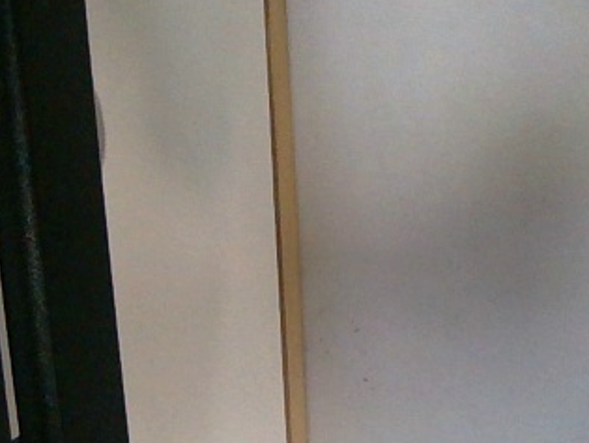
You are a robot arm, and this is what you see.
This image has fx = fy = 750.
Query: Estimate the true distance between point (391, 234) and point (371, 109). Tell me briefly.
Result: 4 cm or so.
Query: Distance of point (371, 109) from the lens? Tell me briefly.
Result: Close to 26 cm.
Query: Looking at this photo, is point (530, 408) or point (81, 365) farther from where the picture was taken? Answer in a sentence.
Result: Point (530, 408) is more distant.
